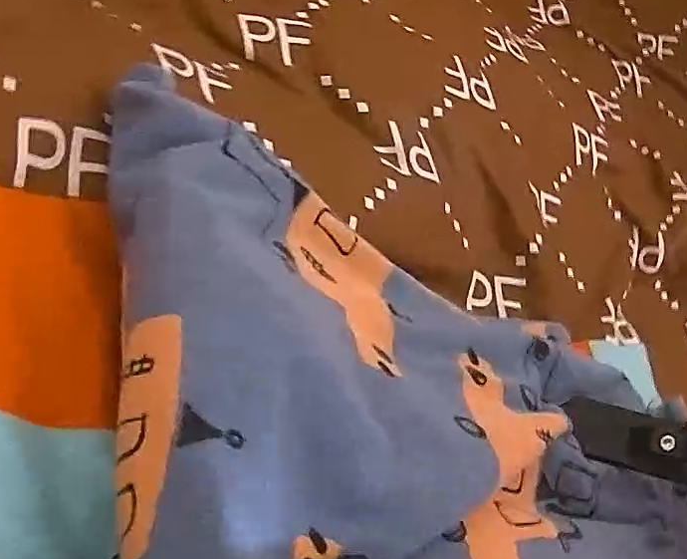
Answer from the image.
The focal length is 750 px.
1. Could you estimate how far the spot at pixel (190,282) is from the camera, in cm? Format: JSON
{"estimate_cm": 16.3}
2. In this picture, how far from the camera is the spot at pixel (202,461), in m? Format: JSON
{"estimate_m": 0.136}
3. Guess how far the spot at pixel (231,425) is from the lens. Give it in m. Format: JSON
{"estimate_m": 0.144}
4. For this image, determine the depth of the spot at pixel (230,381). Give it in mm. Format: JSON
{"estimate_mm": 151}
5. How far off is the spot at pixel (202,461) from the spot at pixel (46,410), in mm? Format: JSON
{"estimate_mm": 44}
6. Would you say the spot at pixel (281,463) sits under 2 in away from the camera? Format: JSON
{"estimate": false}
